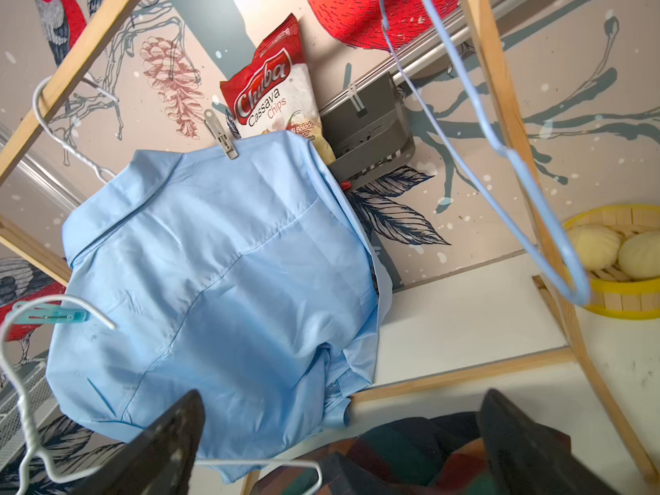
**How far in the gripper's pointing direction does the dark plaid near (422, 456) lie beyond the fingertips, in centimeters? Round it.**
11

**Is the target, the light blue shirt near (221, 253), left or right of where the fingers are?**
left

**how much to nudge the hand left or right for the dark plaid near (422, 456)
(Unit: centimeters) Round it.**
9 right

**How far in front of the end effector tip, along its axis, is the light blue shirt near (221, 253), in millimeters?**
249

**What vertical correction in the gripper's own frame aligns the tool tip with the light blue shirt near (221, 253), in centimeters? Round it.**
8 down

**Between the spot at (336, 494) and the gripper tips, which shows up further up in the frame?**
the gripper tips

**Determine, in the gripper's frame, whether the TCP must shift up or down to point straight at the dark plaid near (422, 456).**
down

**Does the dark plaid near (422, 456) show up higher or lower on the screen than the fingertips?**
lower

